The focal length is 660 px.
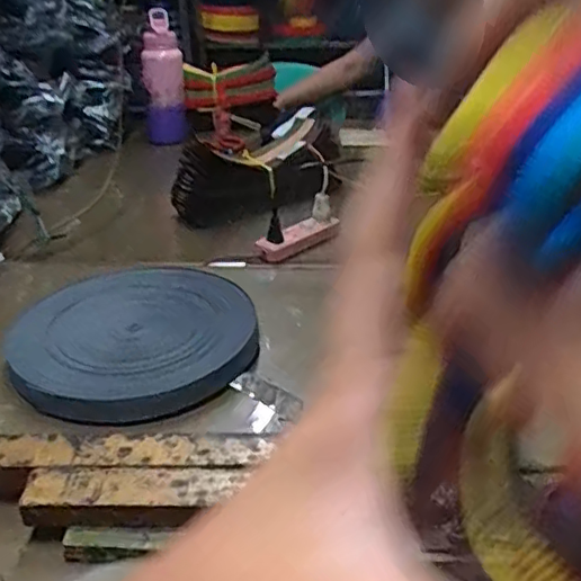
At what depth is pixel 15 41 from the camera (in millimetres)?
914

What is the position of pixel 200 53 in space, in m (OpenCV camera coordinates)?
(-0.336, -0.888, 2.458)

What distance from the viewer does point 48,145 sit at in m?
1.11

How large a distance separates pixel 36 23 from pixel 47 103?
0.15 metres

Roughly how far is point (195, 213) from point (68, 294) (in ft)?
1.19

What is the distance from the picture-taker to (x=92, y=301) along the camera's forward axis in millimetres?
765

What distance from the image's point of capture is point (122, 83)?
1.32 metres

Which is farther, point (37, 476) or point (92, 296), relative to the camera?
point (92, 296)

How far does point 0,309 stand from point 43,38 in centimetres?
41.8

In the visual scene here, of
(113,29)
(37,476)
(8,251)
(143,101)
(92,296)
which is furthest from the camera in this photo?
(143,101)

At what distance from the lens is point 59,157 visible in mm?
1182

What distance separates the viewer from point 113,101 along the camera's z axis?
133.4 cm

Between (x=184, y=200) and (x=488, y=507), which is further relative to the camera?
(x=184, y=200)

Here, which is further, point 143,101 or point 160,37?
point 143,101

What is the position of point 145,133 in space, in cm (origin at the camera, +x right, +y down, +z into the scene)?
(-33.0, -35.8, 149.4)

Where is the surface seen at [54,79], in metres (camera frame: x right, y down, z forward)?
(-0.394, -0.352, 1.091)

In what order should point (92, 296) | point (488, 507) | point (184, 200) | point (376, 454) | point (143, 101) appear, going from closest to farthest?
point (488, 507) → point (376, 454) → point (92, 296) → point (184, 200) → point (143, 101)

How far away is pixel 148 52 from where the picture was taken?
4.302 ft

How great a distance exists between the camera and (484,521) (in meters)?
0.11

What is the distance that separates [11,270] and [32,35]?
0.34 metres

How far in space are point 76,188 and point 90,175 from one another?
0.236 feet

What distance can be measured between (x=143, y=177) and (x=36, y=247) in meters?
0.34

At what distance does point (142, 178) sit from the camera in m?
1.26
